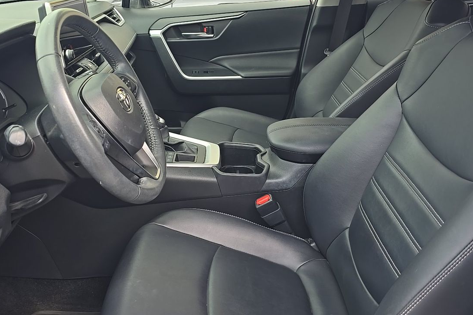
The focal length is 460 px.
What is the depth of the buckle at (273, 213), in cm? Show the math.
Edges: (268, 193), (287, 233)
Physical size ~ 11.2 cm
Apparent size = sqrt((287 - 268)**2 + (233 - 193)**2) = 44 px
Distance from the camera = focal length * physical size / apparent size = 460 * 11.2 / 44 = 117.1 cm
